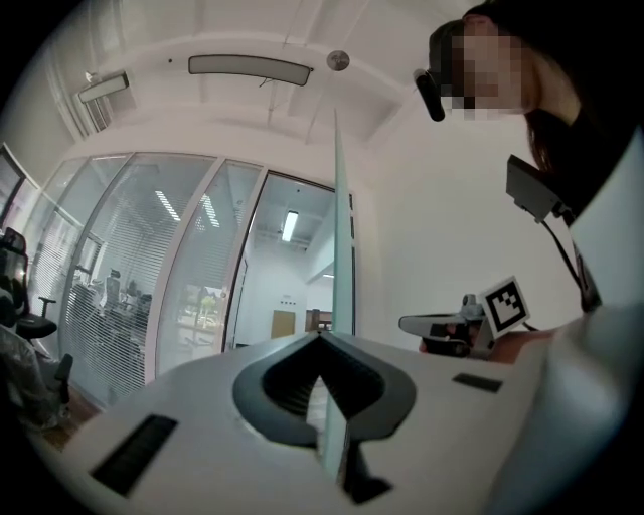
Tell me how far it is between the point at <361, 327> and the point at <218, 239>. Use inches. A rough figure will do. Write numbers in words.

forty-nine inches

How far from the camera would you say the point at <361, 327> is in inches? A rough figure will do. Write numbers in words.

forty-three inches

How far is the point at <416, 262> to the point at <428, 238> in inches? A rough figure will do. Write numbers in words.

seven inches

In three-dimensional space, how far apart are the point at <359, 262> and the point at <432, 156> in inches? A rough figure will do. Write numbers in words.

forty-three inches

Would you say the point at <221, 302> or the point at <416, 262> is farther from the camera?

the point at <416, 262>

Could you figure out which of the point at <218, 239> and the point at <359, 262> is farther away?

the point at <359, 262>

